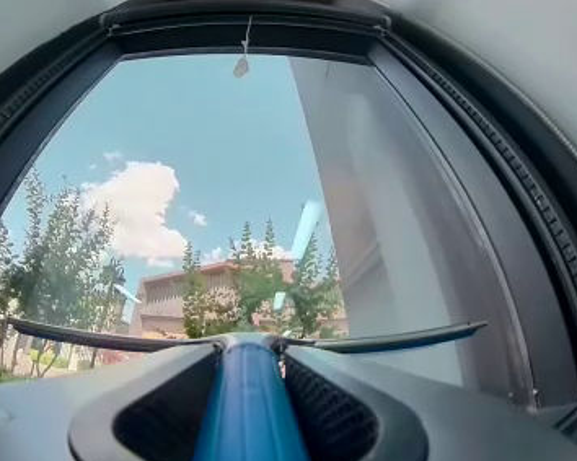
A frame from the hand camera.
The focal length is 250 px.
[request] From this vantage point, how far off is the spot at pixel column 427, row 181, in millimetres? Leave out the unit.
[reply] 397
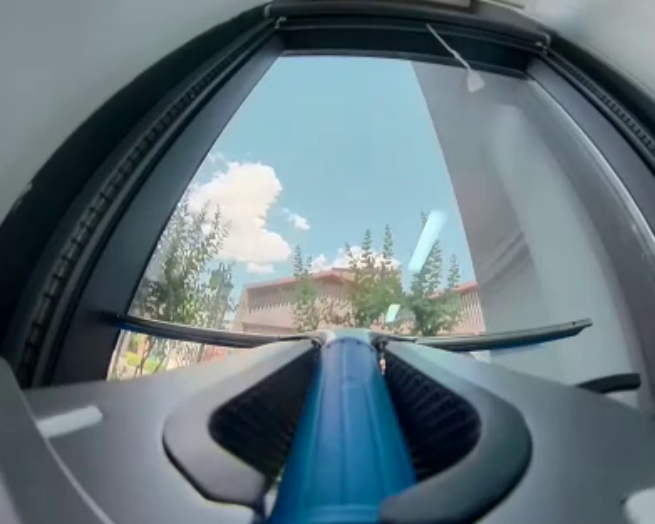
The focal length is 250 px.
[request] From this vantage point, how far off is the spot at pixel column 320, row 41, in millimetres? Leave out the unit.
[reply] 456
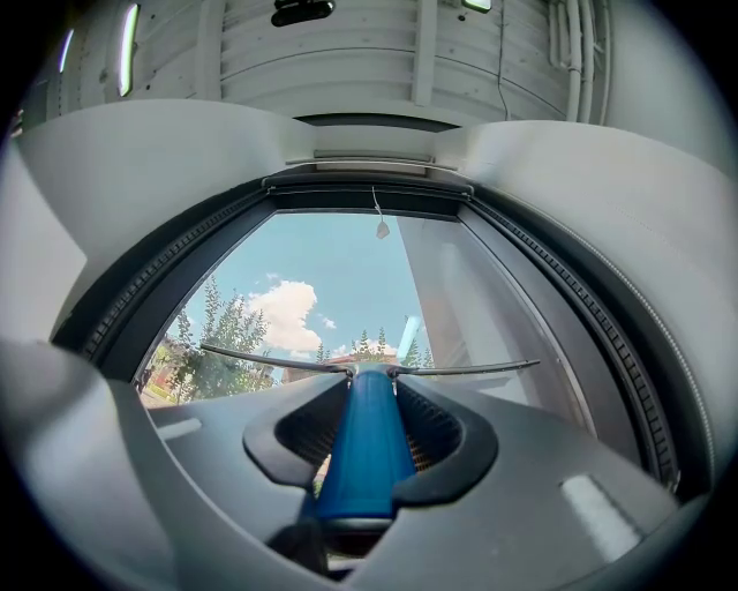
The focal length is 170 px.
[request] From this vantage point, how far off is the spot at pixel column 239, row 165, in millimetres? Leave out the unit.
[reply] 363
